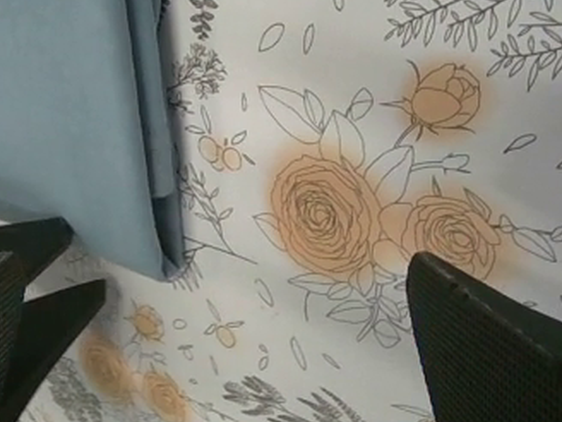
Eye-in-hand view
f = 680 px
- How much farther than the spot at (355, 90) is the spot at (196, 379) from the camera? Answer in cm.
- about 9.7 cm
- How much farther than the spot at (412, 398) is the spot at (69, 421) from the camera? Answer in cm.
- about 15.6 cm
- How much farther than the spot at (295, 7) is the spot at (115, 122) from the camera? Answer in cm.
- about 2.9 cm
